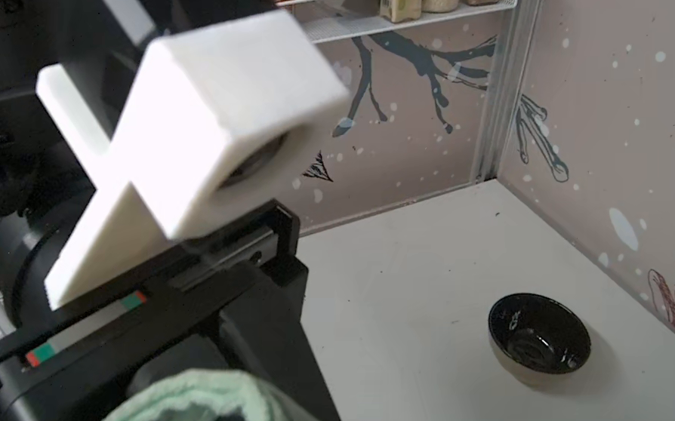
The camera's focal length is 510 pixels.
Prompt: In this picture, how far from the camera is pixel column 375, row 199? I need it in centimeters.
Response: 97.8 cm from the camera.

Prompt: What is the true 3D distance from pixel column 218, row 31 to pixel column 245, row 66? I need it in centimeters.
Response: About 0.6 cm.

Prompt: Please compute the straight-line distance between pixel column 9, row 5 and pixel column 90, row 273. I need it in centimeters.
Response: 7.4 cm

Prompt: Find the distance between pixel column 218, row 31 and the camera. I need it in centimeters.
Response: Depth: 7.8 cm.

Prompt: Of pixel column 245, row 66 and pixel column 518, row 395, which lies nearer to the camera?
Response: It's pixel column 245, row 66.

